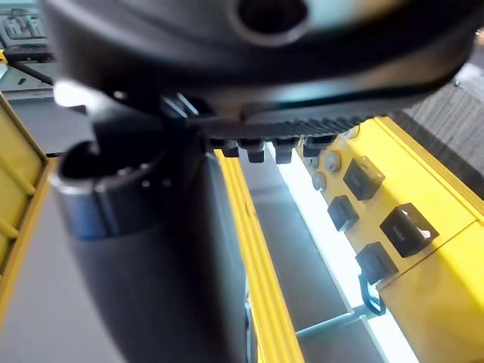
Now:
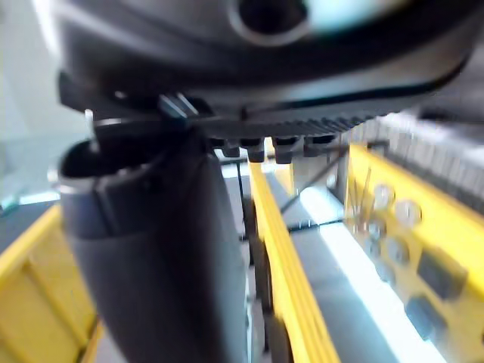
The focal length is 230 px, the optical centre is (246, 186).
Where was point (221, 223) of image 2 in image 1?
on the gripper
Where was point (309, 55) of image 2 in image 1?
on the gripper
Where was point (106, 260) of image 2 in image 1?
on the gripper
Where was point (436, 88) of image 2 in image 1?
on the gripper
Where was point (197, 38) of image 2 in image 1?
on the gripper
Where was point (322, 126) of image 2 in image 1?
on the gripper
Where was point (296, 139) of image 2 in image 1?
on the gripper
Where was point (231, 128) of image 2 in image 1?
on the gripper
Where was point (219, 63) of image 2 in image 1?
on the gripper
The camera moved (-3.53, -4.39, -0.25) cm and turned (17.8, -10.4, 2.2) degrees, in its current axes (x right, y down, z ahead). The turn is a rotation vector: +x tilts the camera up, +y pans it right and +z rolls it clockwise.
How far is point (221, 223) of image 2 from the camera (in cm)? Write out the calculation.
In image 1: it moves with the camera, so can't triangulate
Estimated depth ≈ 6.7 cm
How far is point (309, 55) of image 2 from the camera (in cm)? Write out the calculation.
In image 1: it moves with the camera, so can't triangulate
Estimated depth ≈ 4.6 cm
